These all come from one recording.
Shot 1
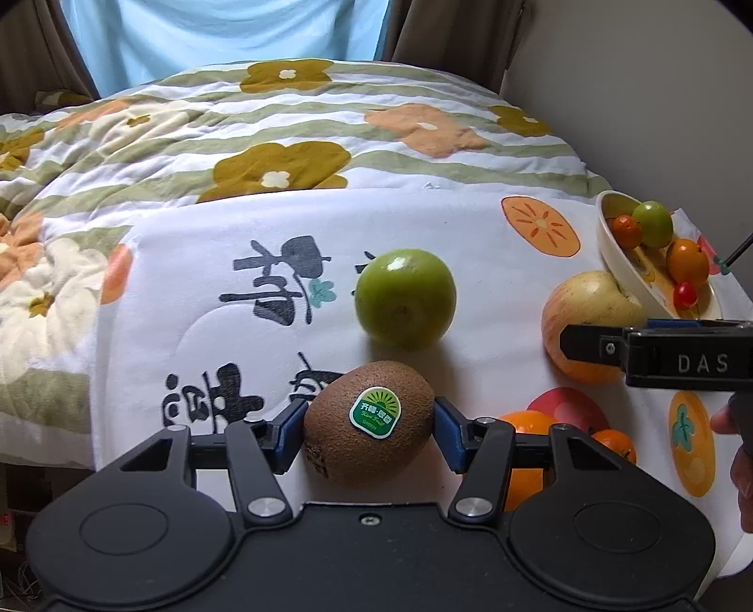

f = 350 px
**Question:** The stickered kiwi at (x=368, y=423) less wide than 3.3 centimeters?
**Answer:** No.

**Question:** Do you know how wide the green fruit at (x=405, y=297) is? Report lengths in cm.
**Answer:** 5.1 centimeters.

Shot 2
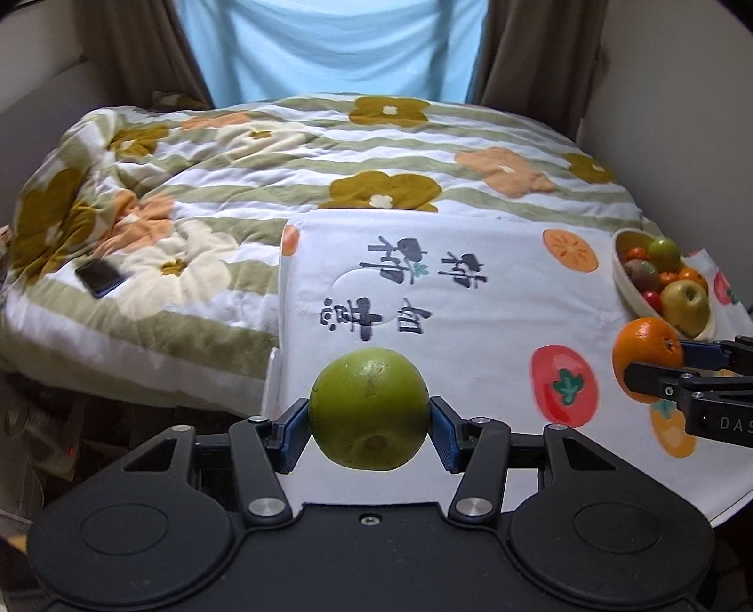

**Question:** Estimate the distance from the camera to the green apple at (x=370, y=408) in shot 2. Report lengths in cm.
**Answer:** 11.9 centimeters.

